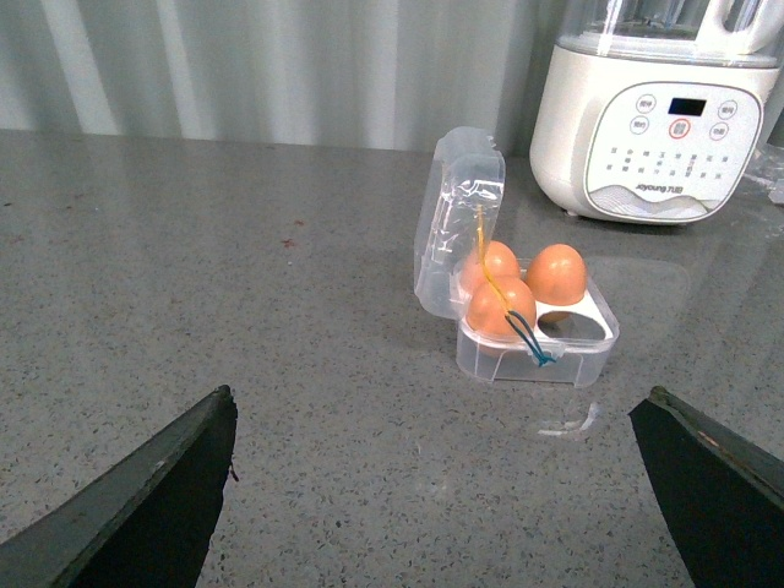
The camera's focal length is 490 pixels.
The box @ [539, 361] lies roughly 20.5 centimetres from the fingertips.
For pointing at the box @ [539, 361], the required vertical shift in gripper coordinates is down.
